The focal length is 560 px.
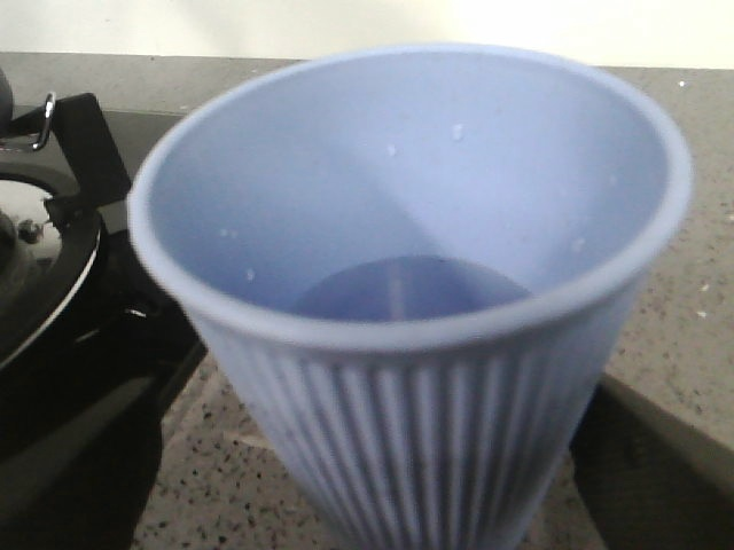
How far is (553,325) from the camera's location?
6.3cm

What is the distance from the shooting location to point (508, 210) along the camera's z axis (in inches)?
4.73

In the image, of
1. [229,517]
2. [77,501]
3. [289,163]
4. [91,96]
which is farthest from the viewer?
[91,96]

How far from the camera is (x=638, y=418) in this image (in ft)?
0.305

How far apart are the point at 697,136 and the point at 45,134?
296mm

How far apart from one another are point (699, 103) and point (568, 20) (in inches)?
3.56

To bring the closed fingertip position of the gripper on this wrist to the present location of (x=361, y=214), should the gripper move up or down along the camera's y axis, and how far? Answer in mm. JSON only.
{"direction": "up", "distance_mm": 43}

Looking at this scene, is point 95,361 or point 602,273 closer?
point 602,273

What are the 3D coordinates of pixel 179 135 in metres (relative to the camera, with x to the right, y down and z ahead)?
(-0.031, -0.021, 0.091)

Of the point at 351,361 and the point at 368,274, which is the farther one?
the point at 368,274

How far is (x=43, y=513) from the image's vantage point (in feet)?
0.251

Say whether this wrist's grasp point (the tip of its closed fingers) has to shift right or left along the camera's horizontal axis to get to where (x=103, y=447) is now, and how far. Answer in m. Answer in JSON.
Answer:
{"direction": "left", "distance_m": 0.044}

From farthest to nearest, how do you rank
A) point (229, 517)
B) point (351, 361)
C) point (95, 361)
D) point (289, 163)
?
point (95, 361)
point (229, 517)
point (289, 163)
point (351, 361)

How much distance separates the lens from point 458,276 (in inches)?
5.07

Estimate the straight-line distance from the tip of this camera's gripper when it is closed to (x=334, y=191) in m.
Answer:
0.048

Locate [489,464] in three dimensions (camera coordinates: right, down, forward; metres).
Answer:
(0.017, 0.028, 0.079)

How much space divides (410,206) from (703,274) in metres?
0.144

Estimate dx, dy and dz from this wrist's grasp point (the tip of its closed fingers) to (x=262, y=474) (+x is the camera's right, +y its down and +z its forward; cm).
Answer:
(-3.3, 3.0, 4.8)

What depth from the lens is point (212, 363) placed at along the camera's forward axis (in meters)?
0.200

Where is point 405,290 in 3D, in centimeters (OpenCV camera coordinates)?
(0.8, 0.6, 12.8)

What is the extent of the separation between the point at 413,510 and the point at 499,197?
6.6 centimetres

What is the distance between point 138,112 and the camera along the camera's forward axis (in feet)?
1.198

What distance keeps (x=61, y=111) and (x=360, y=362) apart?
21.4cm

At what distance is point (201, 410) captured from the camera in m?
0.185

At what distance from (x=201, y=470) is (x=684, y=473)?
13.3 cm

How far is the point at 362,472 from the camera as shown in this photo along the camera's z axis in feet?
0.260

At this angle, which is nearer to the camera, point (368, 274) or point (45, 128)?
point (368, 274)
